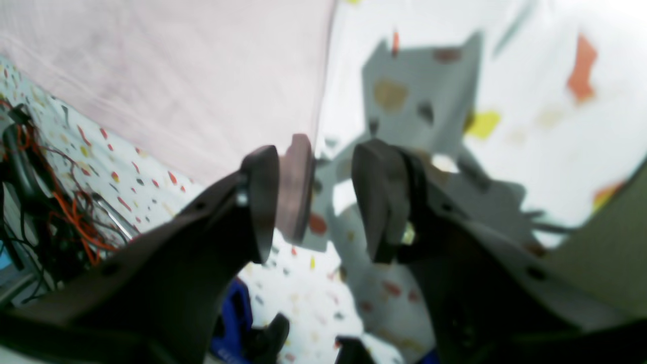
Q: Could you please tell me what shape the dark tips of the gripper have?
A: Blocky with rounded corners
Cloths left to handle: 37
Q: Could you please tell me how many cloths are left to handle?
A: There are 37 cloths left to handle.
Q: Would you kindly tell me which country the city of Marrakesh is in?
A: Morocco
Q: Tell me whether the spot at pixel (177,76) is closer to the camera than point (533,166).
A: no
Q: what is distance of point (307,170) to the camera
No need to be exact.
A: The camera is 14 centimetres from point (307,170).
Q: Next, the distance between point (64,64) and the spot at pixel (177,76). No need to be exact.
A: I get 15 centimetres.
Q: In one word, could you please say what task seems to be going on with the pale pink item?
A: Folding
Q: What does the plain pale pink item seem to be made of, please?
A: Fabric
